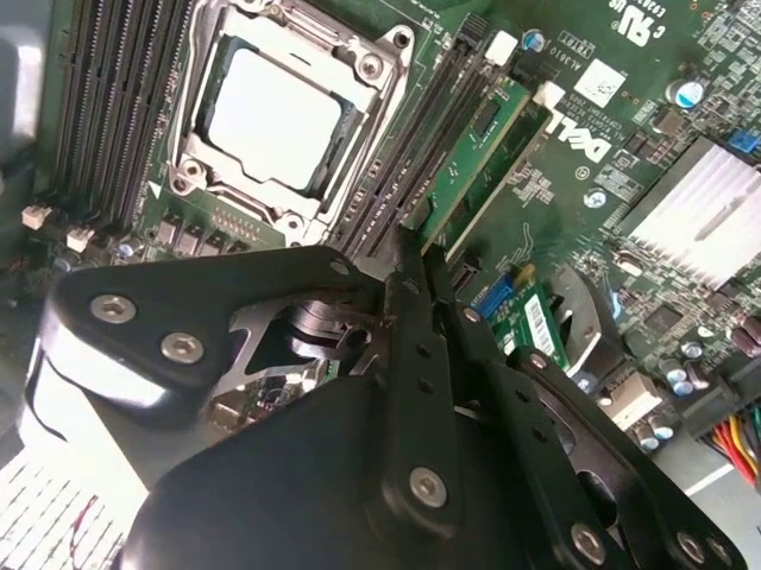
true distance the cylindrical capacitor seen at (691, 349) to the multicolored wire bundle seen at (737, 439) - 4 centimetres
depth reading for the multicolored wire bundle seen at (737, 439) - 19 centimetres
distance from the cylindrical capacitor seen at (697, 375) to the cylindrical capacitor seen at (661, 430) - 4 centimetres
